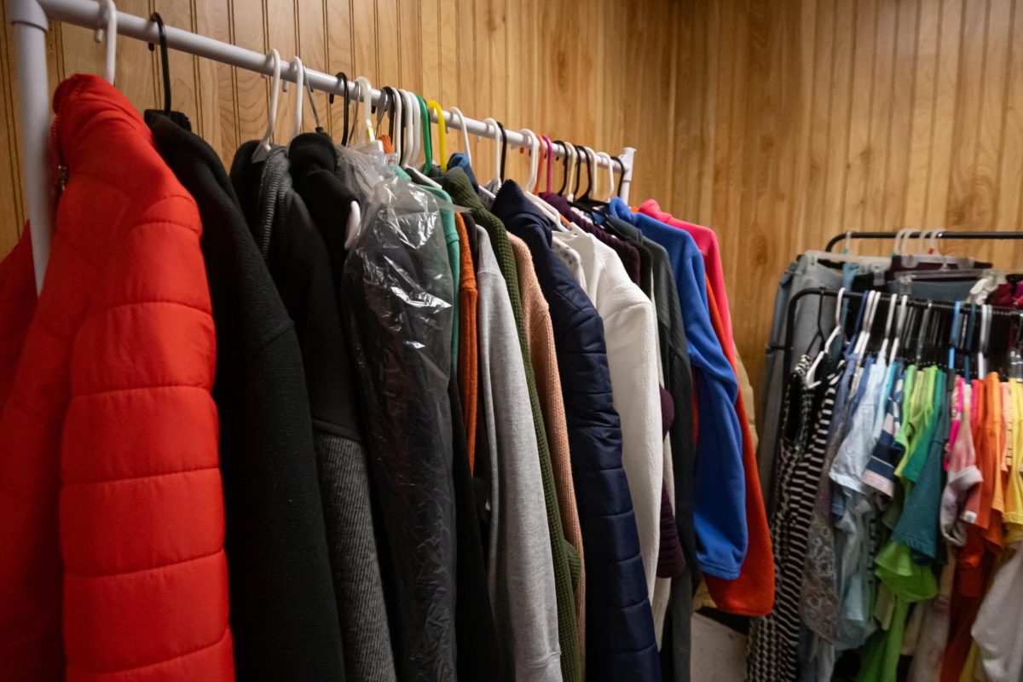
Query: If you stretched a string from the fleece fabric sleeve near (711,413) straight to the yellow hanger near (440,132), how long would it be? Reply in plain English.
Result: roughly 569 mm
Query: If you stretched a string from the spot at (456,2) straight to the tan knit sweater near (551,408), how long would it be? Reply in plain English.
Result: roughly 1013 mm
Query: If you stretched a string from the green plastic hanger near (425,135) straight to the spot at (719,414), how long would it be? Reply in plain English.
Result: roughly 582 mm
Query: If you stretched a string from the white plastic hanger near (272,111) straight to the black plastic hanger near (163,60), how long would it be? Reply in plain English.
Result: roughly 109 mm
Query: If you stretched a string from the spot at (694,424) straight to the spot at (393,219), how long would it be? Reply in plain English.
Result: roughly 578 mm
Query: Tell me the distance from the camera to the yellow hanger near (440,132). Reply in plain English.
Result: It's about 900 mm away.
